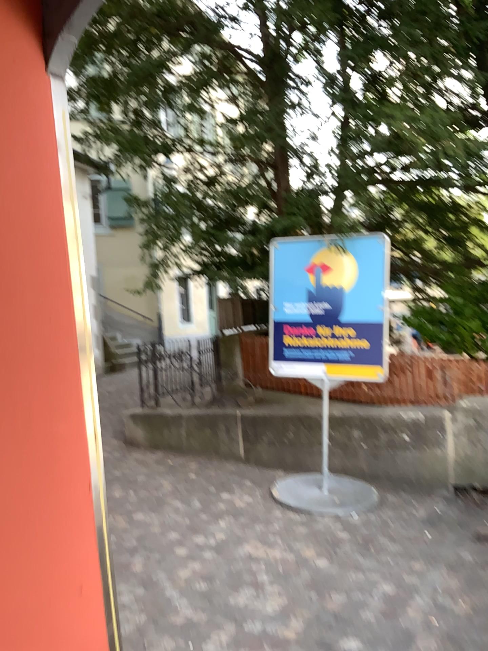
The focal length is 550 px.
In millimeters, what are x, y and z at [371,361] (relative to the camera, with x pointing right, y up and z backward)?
(1085, -323, -4695)

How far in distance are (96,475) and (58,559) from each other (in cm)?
14

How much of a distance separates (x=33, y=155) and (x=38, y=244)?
146 mm

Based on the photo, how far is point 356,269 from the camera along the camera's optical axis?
15.4 feet

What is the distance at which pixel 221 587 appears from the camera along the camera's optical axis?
3.21 meters

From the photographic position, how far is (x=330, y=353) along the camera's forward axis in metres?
4.76

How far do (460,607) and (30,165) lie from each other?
305 centimetres

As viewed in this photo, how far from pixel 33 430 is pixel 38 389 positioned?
0.06m

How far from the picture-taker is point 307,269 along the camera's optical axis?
4.81 m

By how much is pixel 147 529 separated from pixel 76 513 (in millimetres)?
3488

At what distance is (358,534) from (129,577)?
1.68 meters

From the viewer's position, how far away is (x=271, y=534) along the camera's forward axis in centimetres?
404

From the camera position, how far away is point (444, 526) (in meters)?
4.14

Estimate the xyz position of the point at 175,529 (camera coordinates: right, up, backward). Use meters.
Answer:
(-0.53, -1.56, -4.14)

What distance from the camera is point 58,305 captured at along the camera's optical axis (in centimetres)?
92

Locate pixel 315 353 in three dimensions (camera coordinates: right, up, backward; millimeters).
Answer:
(620, -264, -4820)

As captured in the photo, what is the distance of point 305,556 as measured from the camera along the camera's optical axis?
11.9 feet

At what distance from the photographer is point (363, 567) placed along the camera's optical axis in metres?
3.45
